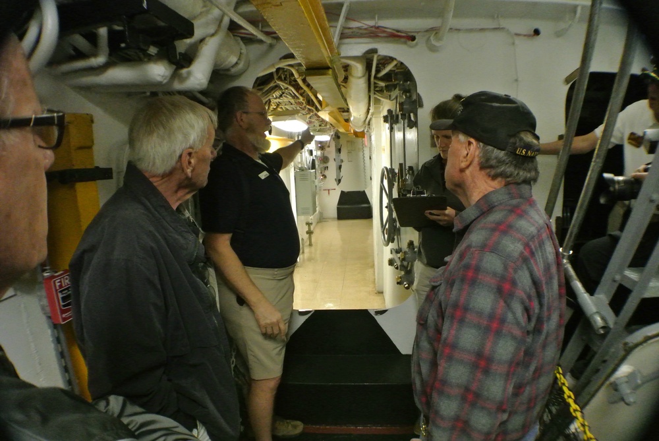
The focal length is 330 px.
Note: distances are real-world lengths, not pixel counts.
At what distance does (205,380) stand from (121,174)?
39.8 inches

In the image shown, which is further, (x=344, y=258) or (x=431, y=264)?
(x=344, y=258)

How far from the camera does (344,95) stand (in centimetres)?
338

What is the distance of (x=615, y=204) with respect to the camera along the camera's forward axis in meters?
2.16

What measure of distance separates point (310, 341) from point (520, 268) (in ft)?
5.87

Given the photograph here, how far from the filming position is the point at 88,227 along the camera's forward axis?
1.03 metres

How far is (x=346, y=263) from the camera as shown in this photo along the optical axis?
6.50 meters

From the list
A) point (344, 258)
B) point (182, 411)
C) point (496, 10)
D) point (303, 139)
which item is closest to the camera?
point (182, 411)

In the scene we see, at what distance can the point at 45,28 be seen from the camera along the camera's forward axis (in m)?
0.73

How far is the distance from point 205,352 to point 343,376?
124 cm

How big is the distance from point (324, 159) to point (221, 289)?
9.03 metres

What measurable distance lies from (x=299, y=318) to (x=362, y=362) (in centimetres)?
53

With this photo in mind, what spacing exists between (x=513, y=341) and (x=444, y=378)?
20cm

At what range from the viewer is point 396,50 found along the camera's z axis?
2006 mm

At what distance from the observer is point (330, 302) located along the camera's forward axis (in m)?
4.71

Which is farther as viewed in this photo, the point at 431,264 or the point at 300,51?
the point at 431,264

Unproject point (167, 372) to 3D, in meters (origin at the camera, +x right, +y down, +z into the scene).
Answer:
(-0.53, 0.50, 1.08)

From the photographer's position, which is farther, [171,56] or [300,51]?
[300,51]

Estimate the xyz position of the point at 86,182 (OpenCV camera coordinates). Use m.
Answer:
(-0.92, -0.14, 1.25)

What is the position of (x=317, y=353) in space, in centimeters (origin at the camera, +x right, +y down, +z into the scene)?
(-9, 96, 237)

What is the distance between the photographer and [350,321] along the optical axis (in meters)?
2.31

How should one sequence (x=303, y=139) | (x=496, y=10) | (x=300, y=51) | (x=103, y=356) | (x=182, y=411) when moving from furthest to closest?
(x=303, y=139) → (x=496, y=10) → (x=300, y=51) → (x=182, y=411) → (x=103, y=356)

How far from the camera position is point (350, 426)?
2.14 metres
